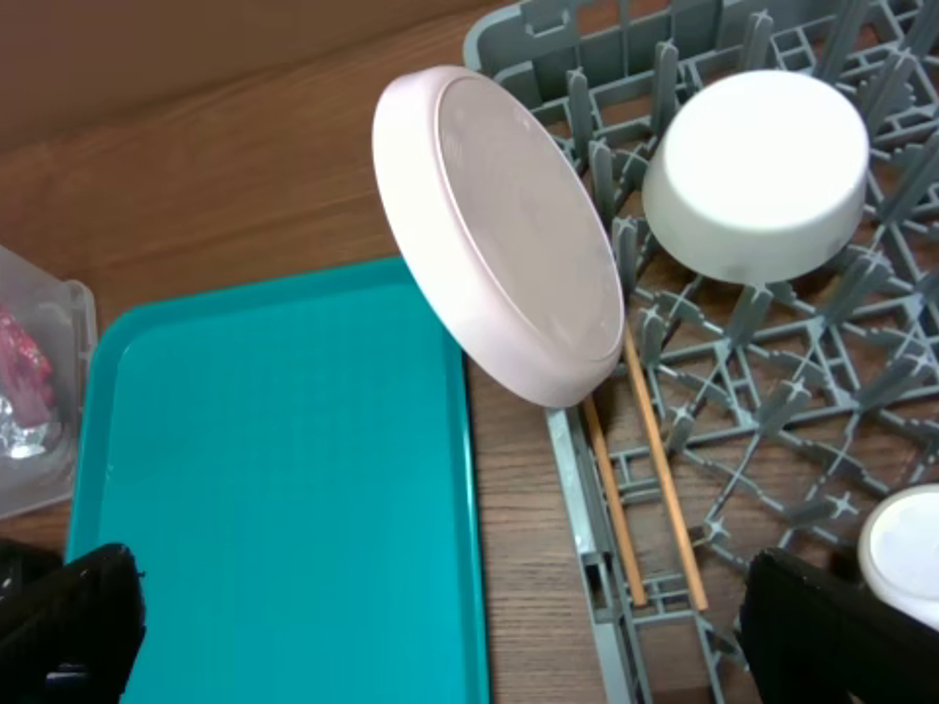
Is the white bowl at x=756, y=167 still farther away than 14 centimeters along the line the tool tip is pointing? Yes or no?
Yes
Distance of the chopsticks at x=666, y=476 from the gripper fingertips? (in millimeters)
287 millimeters
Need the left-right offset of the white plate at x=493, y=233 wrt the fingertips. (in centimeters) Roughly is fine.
2 centimeters right
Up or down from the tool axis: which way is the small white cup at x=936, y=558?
Down
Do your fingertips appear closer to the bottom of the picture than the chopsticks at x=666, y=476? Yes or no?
Yes
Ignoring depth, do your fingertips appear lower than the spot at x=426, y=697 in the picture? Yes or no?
No
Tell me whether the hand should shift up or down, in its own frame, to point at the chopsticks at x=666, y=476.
Down
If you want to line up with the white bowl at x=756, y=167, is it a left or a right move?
Right
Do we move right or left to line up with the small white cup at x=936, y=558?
Right
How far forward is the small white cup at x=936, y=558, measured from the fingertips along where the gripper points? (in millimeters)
114 millimeters
